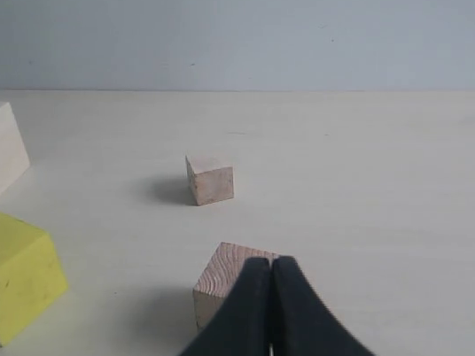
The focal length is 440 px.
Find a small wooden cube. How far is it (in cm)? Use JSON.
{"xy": [211, 181], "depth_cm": 42.5}
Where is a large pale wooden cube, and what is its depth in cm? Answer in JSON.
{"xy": [1, 152], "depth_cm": 45.7}
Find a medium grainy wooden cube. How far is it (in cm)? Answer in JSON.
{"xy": [220, 286], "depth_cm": 28.4}
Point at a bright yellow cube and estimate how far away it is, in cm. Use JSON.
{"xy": [18, 276], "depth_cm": 30.0}
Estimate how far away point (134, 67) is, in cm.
66.5
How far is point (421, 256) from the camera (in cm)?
37.8
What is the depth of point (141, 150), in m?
0.53
